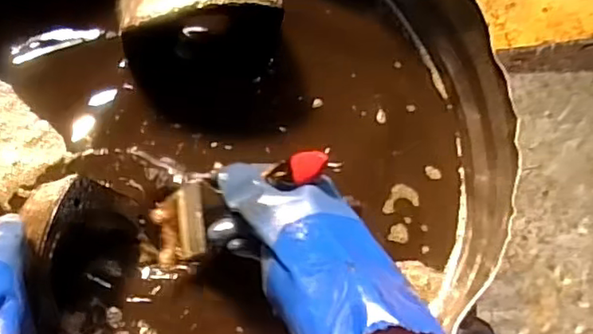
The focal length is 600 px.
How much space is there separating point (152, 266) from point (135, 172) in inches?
3.76

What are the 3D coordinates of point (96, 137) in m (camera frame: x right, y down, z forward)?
(-0.200, -0.029, 0.567)

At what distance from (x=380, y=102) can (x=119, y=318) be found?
338 millimetres

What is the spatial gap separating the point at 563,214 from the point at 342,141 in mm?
484

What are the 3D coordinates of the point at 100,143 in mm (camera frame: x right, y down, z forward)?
(-195, -24, 566)

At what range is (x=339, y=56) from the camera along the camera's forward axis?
65.6 cm

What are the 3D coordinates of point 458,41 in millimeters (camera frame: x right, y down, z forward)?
(148, -120, 624)

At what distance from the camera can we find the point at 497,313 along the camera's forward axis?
2.909 feet

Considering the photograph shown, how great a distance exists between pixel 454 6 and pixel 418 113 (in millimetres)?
107

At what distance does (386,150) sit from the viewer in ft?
2.07

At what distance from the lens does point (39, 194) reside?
495 mm

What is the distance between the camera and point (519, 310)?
905 millimetres

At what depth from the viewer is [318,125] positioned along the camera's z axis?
628mm

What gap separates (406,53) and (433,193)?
155 millimetres

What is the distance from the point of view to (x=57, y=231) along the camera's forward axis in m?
0.46

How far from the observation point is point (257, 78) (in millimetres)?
626

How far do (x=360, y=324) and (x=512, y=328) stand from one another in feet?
1.99

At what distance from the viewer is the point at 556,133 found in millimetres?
1005
